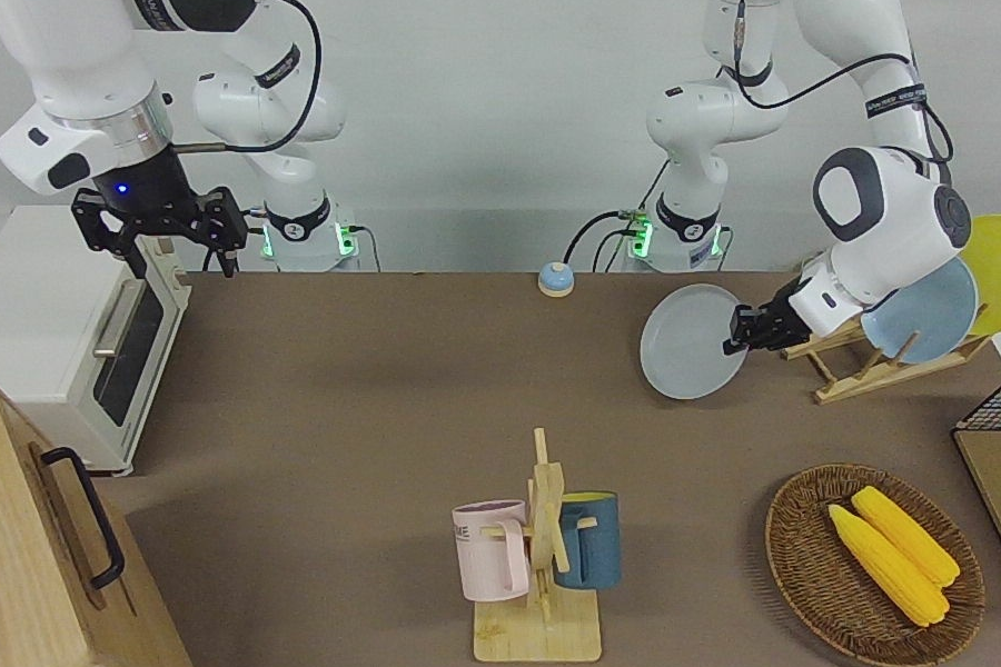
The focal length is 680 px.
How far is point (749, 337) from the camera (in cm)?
99.4
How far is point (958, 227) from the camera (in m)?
0.752
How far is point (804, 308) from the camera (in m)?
0.841
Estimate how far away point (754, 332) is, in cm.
98.9
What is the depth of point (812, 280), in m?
0.849
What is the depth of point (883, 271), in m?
0.798
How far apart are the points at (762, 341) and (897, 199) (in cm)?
27.9
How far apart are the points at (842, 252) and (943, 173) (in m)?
0.164
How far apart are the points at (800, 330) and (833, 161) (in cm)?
21.9
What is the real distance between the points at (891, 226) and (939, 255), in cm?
6.0
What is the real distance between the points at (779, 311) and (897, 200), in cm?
20.0
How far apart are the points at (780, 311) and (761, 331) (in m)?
0.053
